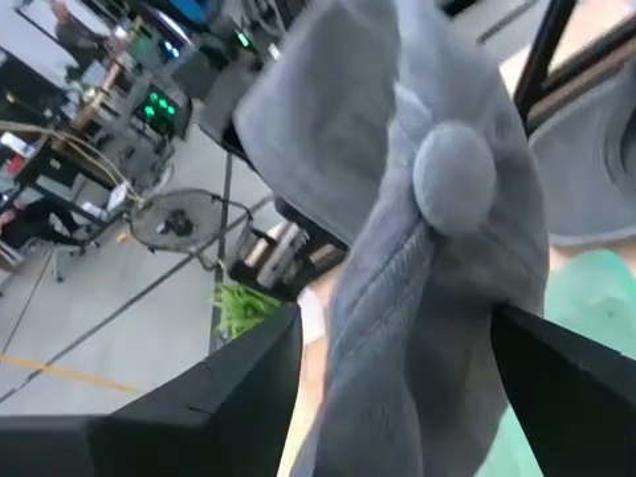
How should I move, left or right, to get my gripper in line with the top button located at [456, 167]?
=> right
